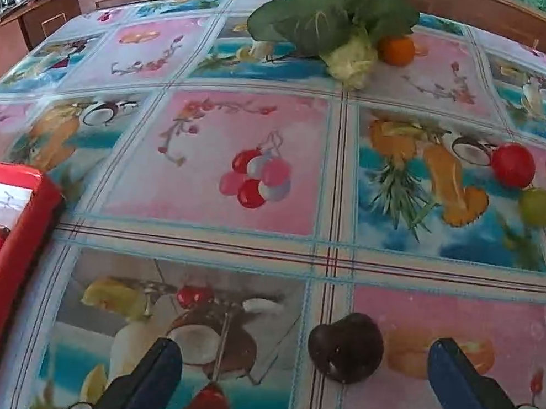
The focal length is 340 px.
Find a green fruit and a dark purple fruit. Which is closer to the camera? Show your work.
Green fruit: pixel (539, 206), depth ≈ 16.9 cm
Dark purple fruit: pixel (345, 347), depth ≈ 12.1 cm
Depths: 12.1 < 16.9
Closer to the camera: dark purple fruit
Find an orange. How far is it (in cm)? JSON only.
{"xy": [397, 49], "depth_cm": 25.8}
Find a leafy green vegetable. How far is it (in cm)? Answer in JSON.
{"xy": [336, 17], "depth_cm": 21.1}
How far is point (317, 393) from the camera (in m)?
0.128
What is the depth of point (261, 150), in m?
0.199
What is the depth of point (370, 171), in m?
0.195
